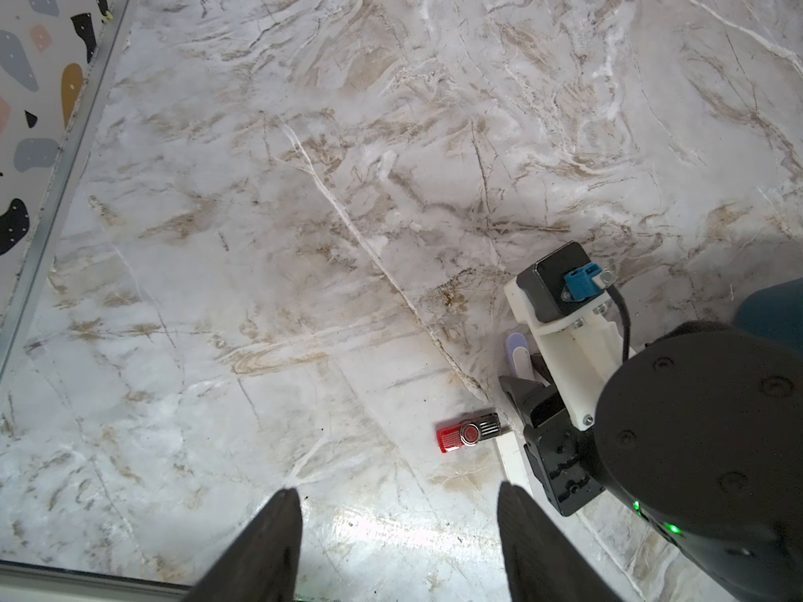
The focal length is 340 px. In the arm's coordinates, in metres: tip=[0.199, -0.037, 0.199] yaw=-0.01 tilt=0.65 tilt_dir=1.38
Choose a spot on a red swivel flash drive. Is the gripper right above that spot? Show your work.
Red swivel flash drive: pixel (467, 432)
Where the gripper would land: (369, 417)
Offset right in the image: about 0.080 m
Offset up in the image: about -0.011 m
Image right, in the arm's axes = (cos(yaw), sin(yaw)) = (cos(-0.01), sin(-0.01)) = (1.000, -0.010)
Image up, in the arm's axes = (-sin(yaw), cos(yaw)) = (0.010, 1.000)
Move = offset right * image right + offset up * image up = 0.080 * (1.000, -0.010) + (-0.011) * (0.010, 1.000) = (0.080, -0.012) m
Target = tip + move = (0.199, -0.037) + (0.080, -0.012) = (0.279, -0.049) m
Distance to move = sqrt(0.080^2 + (-0.012)^2) = 0.081 m
Lined up (within 0.02 m)? 0.081 >= 0.02, so no
